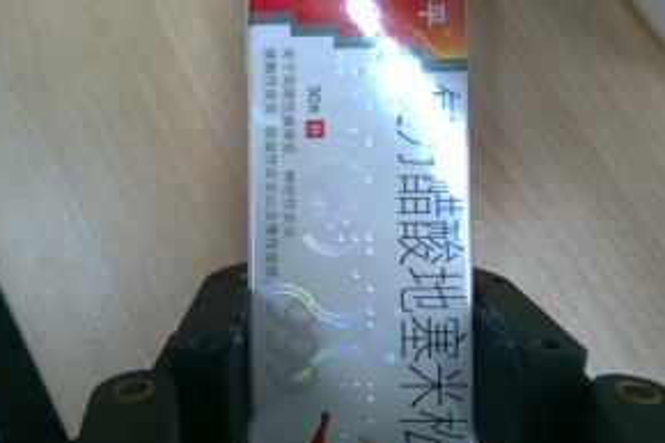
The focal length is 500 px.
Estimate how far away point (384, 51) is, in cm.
7.5
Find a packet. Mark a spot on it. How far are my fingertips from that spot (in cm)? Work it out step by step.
Where the fingertips would meet: at (350, 304), depth ~ 11.2 cm
Packet: at (356, 63), depth ~ 7.5 cm
Forward = object depth - fingertip depth = 7.5 - 11.2 = -3.7 cm
Right of the fingertips ~ -0.2 cm
Down from the fingertips ~ -3.9 cm
Distance = sqrt(forward**2 + right**2 + down**2) = sqrt((-3.7)**2 + (-0.2)**2 + (-3.9)**2) = 5.4 cm
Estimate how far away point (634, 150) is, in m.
0.112
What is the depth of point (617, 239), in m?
0.111
